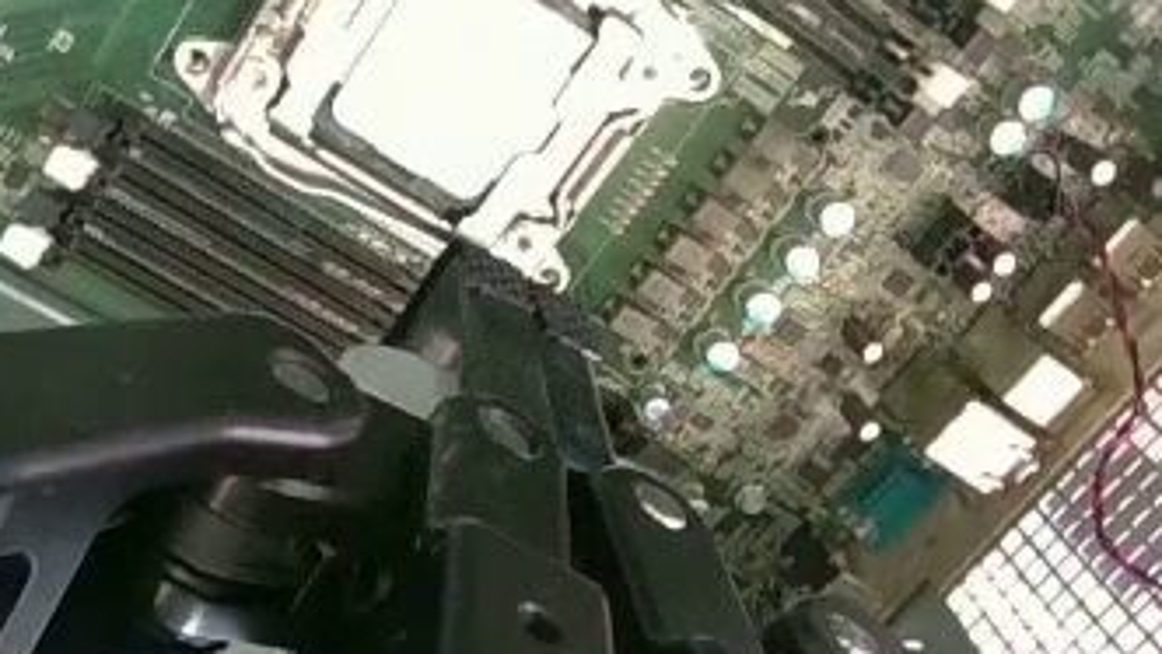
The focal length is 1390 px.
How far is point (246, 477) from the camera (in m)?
0.11
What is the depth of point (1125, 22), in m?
0.31
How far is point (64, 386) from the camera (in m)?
0.10
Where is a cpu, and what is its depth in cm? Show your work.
Pixel: (456, 64)
Edges: (382, 28), (545, 130)
Apparent span = sqrt((545 - 382)^2 + (130 - 28)^2) = 192 px
Actual span: about 4.2 cm
Depth = focal length * actual span / apparent span = 1390 * 4.2 / 192 = 30.4 cm
